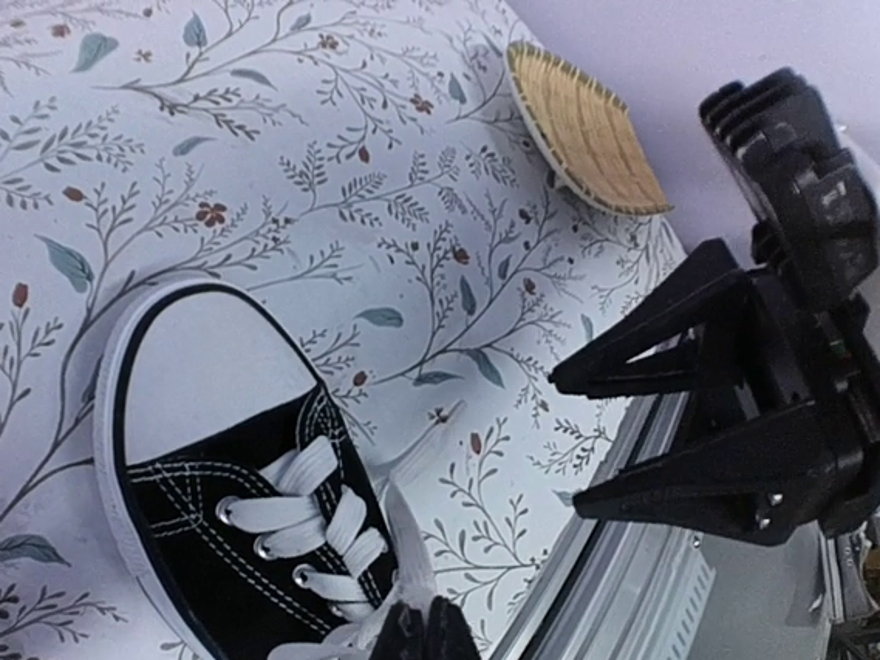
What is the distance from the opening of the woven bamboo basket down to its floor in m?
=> 0.029 m
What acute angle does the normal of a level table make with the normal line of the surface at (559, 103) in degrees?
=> 22°
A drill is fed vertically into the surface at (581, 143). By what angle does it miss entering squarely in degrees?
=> 8°
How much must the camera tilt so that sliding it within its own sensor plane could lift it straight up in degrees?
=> 46°
